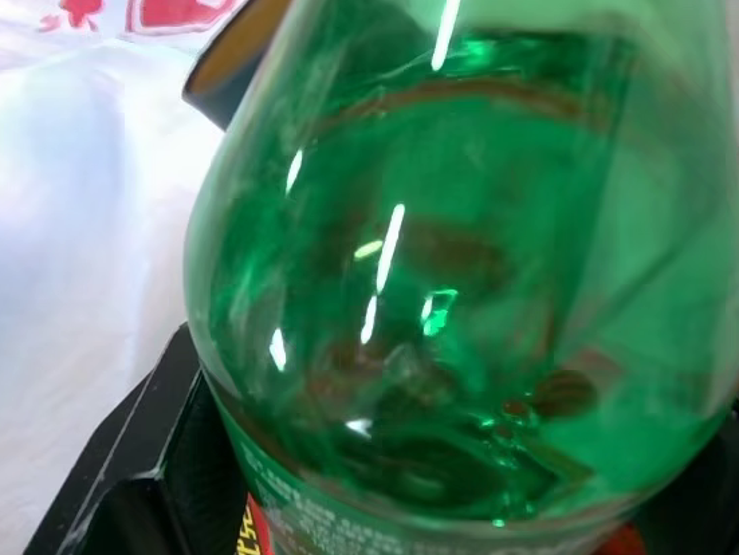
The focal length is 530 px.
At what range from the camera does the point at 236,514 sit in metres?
0.076

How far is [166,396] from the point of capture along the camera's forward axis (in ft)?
0.222

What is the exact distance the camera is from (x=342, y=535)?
0.204 ft

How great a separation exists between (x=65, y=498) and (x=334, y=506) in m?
0.030

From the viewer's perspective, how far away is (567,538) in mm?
64

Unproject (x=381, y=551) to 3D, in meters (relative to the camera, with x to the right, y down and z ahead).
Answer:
(0.001, 0.032, 0.062)

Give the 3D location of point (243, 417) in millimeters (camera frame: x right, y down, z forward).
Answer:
(-16, 18, 67)

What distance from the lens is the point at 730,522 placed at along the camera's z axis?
6.5 centimetres

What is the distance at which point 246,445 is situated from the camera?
0.066 metres

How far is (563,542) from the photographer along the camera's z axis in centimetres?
6.4

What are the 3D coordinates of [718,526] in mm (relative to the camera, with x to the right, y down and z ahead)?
(44, 32, 67)

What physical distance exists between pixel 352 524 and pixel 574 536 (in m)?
0.028

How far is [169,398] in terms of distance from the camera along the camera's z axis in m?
0.067

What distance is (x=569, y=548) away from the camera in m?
0.065
